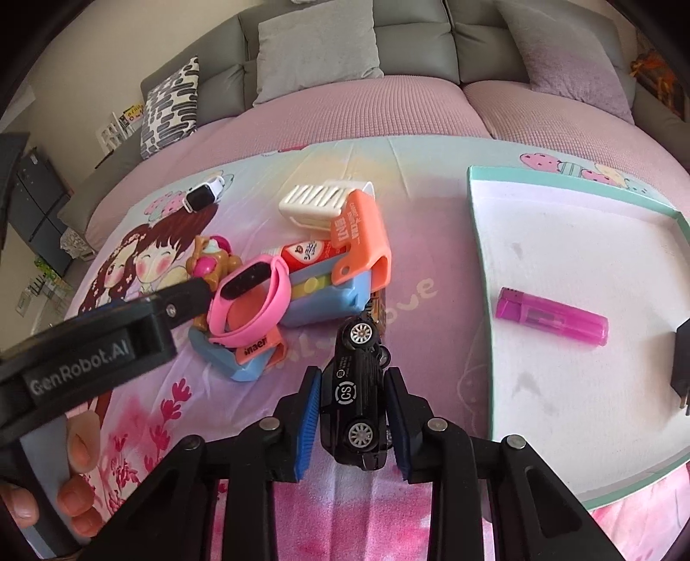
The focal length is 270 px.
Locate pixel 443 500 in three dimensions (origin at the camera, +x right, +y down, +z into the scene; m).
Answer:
(0.022, 0.046, 0.048)

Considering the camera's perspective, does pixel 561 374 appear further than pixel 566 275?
No

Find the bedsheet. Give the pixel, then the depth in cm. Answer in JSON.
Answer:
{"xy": [431, 268], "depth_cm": 17.0}

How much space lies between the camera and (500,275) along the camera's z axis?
152mm

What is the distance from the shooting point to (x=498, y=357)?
0.127 metres

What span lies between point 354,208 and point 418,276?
60 mm

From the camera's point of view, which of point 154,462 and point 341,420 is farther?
point 154,462

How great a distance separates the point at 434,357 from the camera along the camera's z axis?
0.460 feet

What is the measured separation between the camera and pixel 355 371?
0.105m

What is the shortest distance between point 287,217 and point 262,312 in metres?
0.082

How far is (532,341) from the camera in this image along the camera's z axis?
0.125 metres

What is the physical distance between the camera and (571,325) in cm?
11.3

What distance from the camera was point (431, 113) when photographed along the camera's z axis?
0.340 meters

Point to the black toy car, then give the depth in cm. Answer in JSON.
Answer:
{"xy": [358, 389], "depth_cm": 10.0}

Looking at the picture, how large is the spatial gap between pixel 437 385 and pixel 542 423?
0.065 m

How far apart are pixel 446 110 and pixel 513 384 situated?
444 mm

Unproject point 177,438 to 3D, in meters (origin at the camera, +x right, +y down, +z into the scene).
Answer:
(-0.123, 0.095, 0.143)

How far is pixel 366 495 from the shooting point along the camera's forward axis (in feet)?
0.356

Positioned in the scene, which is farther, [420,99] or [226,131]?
[226,131]
